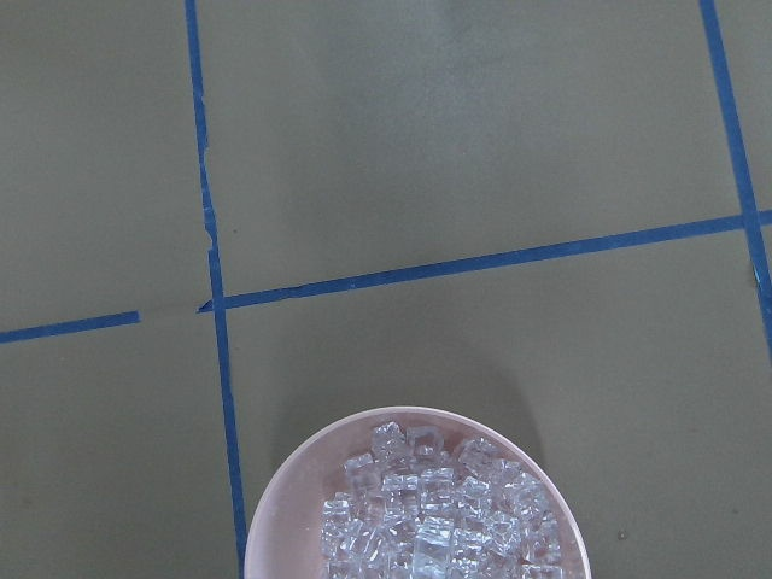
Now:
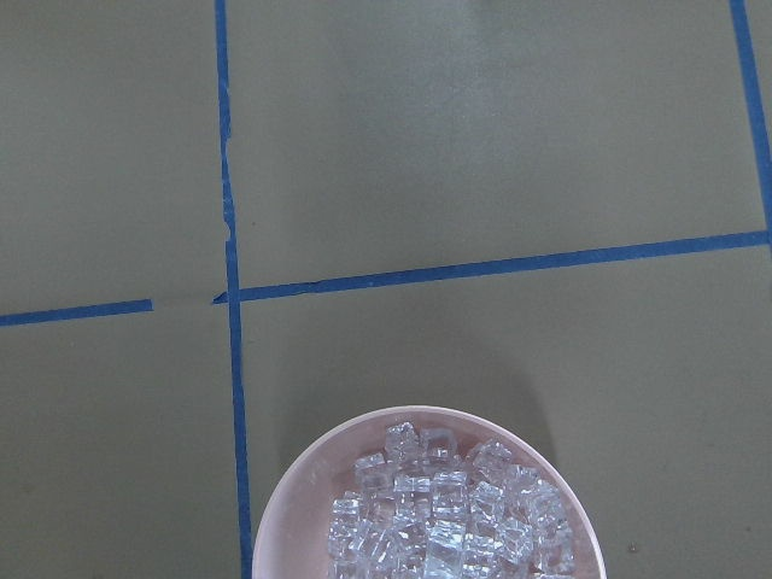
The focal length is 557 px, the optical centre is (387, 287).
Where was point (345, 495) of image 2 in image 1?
[336, 496]
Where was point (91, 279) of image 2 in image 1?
[78, 293]
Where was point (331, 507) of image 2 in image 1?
[322, 508]
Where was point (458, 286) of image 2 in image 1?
[439, 284]
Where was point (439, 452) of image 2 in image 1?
[426, 450]
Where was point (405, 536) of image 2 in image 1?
[396, 533]
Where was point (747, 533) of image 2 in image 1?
[733, 516]
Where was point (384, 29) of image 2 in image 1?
[354, 31]
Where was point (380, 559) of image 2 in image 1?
[372, 557]
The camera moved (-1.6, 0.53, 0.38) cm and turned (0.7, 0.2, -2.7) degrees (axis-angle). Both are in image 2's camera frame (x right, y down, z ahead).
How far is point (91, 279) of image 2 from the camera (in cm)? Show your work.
In image 1: (78, 293)
Lens distortion: small
With the camera's turn undone = (78, 293) rotated by (-0.7, -0.2, 2.7) degrees = (75, 285)
Disparity in x = 75 - 91 = -16 px
Pixels from centre = 75 - 387 = -312 px
Depth = (focal length × move right - pixels from centre × move ahead) / disparity = (557 × (-1.6) - (-312) × 0.38) / (-16) = (-891.2 - (-118.56)) / (-16) = -772.64 / (-16) = 48.3 cm
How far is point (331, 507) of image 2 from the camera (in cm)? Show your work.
In image 1: (322, 508)
Lens distortion: small
With the camera's turn undone = (322, 508) rotated by (-0.7, -0.2, 2.7) degrees = (309, 513)
Disparity in x = 309 - 331 = -22 px
Pixels from centre = 309 - 387 = -78 px
Depth = (focal length × move right - pixels from centre × move ahead) / disparity = (557 × (-1.6) - (-78) × 0.38) / (-22) = (-891.2 - (-29.64)) / (-22) = -861.56 / (-22) = 39.2 cm
